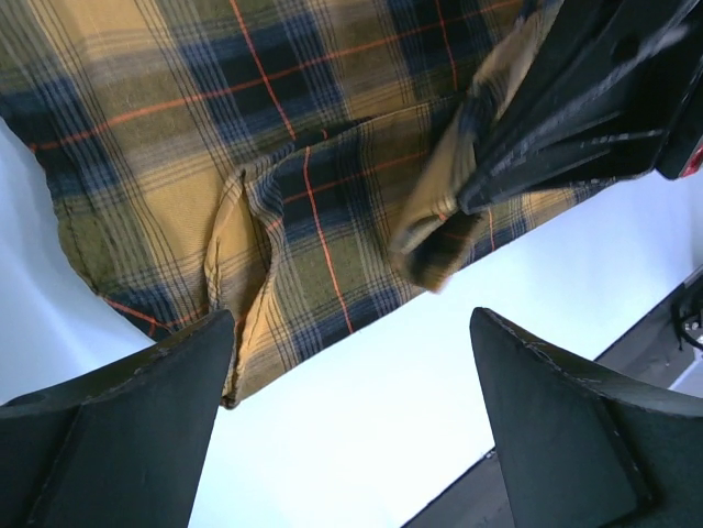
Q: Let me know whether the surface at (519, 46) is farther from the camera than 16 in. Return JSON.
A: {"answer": false}
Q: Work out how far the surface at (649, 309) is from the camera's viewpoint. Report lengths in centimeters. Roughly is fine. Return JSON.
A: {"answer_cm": 49}
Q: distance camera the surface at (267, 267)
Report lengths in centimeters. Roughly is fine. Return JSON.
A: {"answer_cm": 23}
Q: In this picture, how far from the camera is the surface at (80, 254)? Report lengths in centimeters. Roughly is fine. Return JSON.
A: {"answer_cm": 20}
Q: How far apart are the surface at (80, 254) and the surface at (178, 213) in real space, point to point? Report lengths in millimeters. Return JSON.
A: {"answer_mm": 48}
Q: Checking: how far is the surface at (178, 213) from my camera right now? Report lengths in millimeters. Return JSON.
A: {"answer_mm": 208}
